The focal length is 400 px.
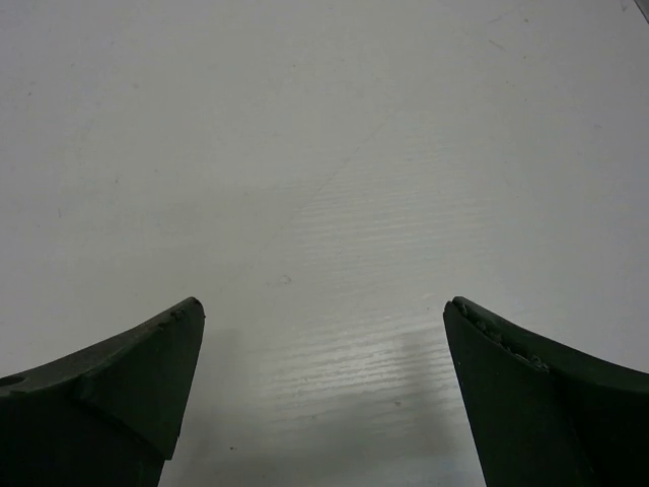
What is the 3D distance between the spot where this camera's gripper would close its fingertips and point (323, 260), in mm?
56

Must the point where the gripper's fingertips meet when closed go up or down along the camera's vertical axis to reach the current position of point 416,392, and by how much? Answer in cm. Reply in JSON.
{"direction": "down", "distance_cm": 4.1}

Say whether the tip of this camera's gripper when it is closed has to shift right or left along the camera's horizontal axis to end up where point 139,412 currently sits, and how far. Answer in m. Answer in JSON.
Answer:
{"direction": "left", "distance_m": 0.045}

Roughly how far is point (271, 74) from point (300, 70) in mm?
19

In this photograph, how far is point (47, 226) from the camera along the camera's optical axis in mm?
216

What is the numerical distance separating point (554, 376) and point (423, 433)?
0.10m

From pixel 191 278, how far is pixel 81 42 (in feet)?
0.65

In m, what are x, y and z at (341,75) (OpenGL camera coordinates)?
(0.007, 0.106, -0.248)

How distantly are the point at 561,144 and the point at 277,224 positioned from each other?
6.49 inches

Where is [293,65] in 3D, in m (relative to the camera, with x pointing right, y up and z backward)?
(-0.023, 0.115, -0.252)

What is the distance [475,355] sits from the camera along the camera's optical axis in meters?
0.12

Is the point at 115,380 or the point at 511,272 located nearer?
the point at 115,380

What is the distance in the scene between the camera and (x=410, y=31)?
259 mm

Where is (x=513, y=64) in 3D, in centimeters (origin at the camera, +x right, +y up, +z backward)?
(11.5, 11.3, -24.6)

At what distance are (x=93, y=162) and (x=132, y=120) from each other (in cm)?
3.5

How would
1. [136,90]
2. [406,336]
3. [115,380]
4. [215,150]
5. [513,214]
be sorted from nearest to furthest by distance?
[115,380]
[406,336]
[513,214]
[215,150]
[136,90]

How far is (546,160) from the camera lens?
0.717 feet

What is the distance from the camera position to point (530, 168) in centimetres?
21.7

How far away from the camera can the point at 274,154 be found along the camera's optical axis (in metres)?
0.23

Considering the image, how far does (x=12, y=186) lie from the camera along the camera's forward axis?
227 mm

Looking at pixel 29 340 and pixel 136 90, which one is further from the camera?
pixel 136 90

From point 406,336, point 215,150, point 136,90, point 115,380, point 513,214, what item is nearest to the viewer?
point 115,380

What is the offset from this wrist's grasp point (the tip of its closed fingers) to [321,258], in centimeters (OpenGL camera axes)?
(-0.2, 1.7, -5.4)

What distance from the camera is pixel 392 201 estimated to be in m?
0.21

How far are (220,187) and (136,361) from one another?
0.456 ft

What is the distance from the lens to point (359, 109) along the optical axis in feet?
0.78
